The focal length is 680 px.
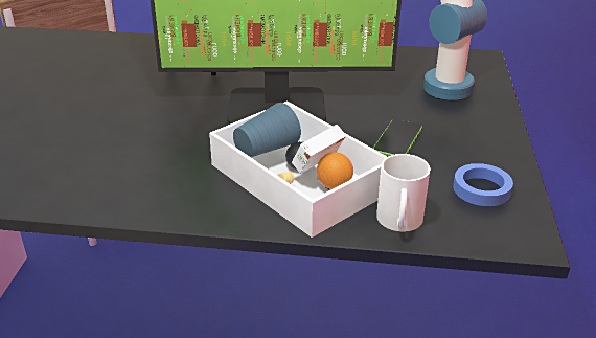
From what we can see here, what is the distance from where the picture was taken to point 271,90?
1552mm

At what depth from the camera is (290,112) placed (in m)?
1.321

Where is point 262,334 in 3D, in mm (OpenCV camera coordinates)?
(-114, 536, 2212)

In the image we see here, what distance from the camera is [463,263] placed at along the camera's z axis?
1.155 m

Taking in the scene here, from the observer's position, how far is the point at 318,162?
1.273 m

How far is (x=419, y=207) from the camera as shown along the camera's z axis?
1185mm

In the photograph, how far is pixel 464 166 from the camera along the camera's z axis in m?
1.330

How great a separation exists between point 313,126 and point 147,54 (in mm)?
637

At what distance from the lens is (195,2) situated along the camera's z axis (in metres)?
1.422

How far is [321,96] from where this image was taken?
5.233ft

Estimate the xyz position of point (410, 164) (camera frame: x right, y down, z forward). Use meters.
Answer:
(0.199, -0.008, 1.215)

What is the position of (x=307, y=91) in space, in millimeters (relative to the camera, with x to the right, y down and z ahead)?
(23, -184, 1616)

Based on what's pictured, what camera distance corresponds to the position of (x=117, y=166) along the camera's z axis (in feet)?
4.474

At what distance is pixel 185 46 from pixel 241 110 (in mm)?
188

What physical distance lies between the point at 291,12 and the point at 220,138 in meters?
0.329
